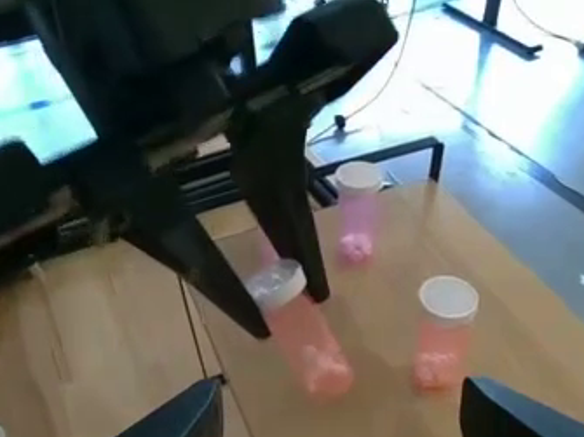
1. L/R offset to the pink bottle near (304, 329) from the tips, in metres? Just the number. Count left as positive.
0.007
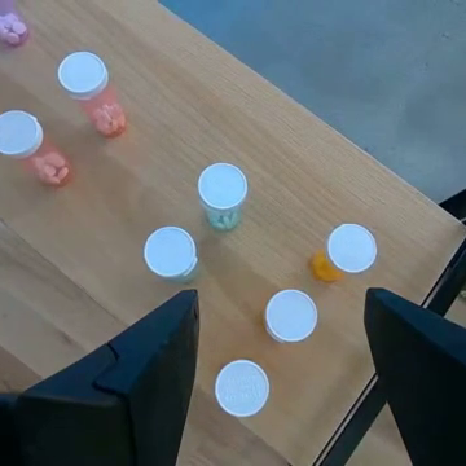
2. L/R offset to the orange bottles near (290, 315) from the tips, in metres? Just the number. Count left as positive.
-0.011
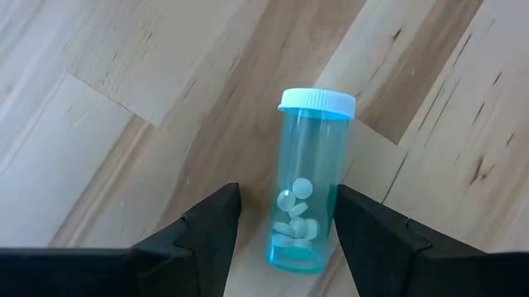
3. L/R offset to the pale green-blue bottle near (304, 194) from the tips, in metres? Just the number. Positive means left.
-0.004
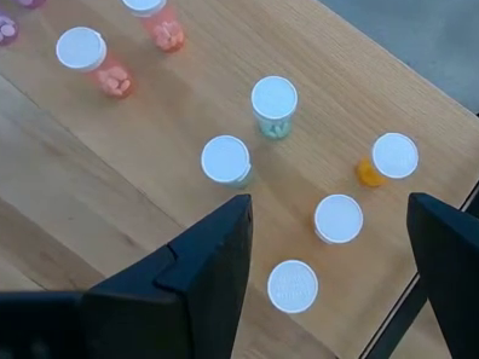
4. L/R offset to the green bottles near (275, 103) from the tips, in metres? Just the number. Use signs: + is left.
0.024
